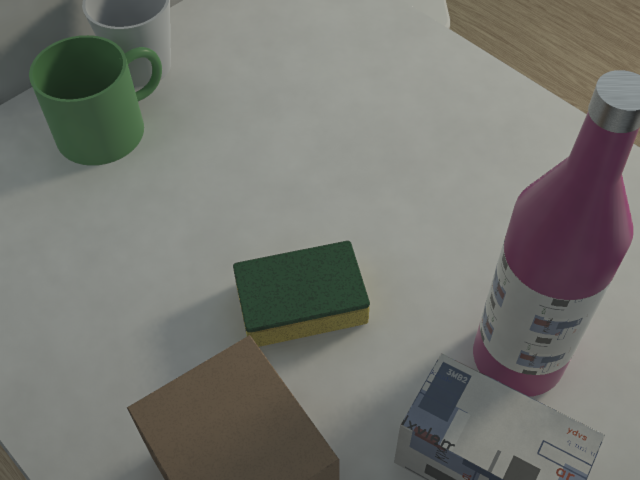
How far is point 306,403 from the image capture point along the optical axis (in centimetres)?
65.1

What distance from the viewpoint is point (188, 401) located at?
21.74 inches

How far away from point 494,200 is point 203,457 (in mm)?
384

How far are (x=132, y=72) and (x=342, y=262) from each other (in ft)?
1.072

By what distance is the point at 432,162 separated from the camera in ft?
2.612

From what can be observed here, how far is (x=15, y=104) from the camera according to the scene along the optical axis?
2.790 ft

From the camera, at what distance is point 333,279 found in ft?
2.228

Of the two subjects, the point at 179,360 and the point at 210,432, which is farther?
the point at 179,360

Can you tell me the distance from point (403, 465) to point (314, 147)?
335 millimetres

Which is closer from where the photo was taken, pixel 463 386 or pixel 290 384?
pixel 463 386

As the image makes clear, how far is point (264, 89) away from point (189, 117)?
86 millimetres

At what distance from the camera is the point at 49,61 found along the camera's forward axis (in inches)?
30.65

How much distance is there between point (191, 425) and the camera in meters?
0.542

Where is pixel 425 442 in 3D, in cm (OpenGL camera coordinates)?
(7.3, -14.0, -56.0)

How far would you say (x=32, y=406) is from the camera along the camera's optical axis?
0.653m

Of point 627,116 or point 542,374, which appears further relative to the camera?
point 542,374

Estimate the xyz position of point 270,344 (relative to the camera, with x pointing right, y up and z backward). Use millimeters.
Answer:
(-42, -88, -682)
